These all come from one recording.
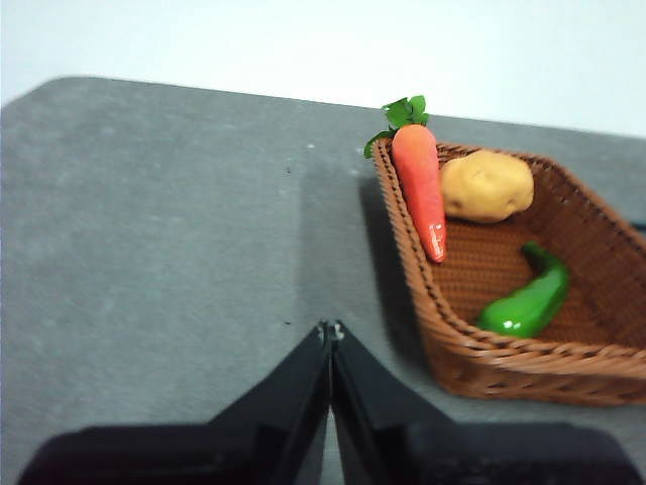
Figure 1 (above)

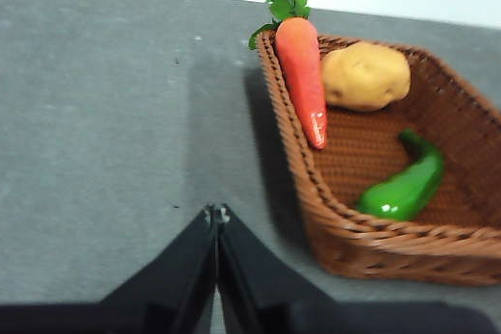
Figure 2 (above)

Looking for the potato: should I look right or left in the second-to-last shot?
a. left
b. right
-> b.
